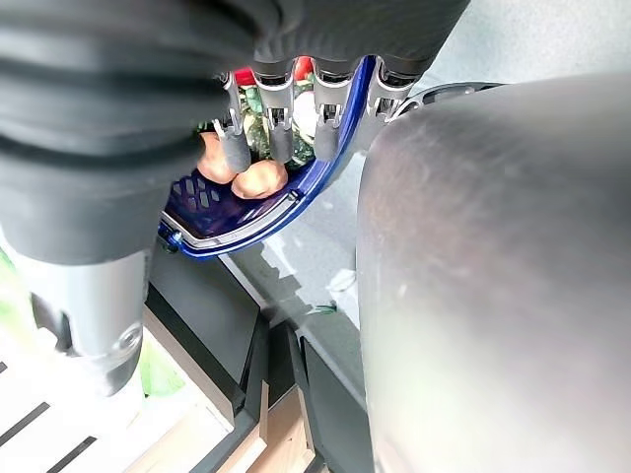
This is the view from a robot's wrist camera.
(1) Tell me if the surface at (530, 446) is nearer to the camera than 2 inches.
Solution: no
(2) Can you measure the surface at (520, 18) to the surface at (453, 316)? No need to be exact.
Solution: Best guess: 30 inches.
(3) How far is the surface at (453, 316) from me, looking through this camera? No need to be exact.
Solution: Its depth is about 4 inches.
